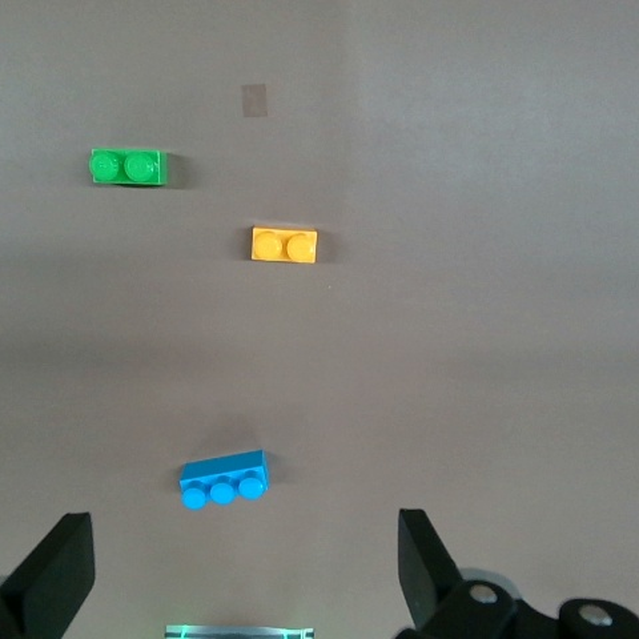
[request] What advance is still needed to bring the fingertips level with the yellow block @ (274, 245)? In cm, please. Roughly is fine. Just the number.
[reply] 35
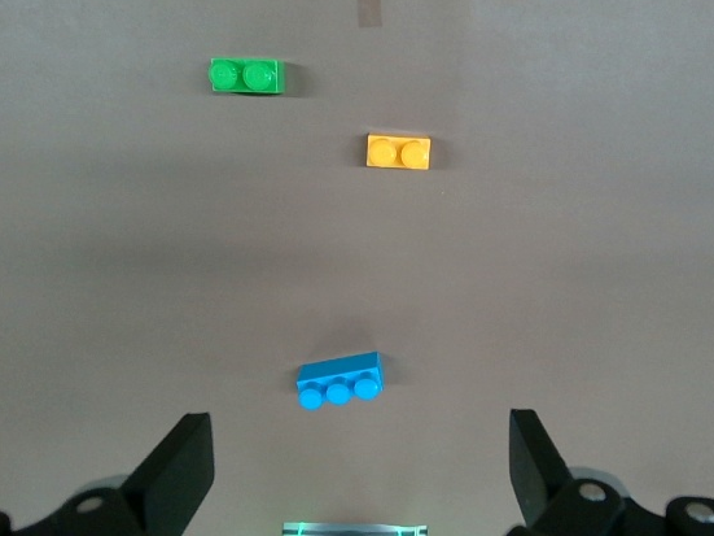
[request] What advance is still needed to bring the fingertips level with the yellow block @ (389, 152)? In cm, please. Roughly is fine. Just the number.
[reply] 35
